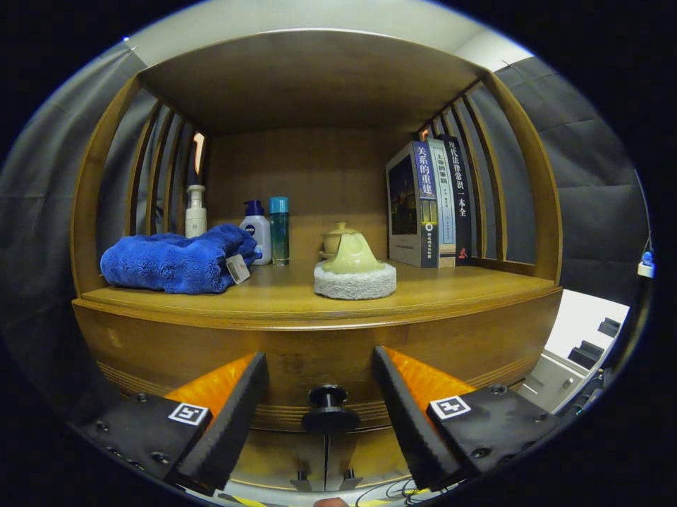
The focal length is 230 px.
Q1. Looking at this photo, is the point at x=470, y=131 or the point at x=410, y=135 farther from where the picture was taken? Reply in plain English.
A1. Comparing the point at x=410, y=135 and the point at x=470, y=131, the more distant object is the point at x=410, y=135.

Q2. What's the camera's distance to the point at x=433, y=140? (Unit: centimetres) Reply in plain English.
A2. From where the picture was taken, the point at x=433, y=140 is about 34.0 cm away.

Q3. depth check: the point at x=168, y=313 beyond the point at x=152, y=222?
A3. No.

Q4. depth from camera for the point at x=364, y=153
(Unit: centimetres) Reply in plain English.
A4. Looking through the camera, the point at x=364, y=153 is about 51.6 cm away.

Q5. What's the depth to the point at x=396, y=136? (Unit: centimetres) Reply in plain English.
A5. The point at x=396, y=136 sits 52.1 cm from the camera.

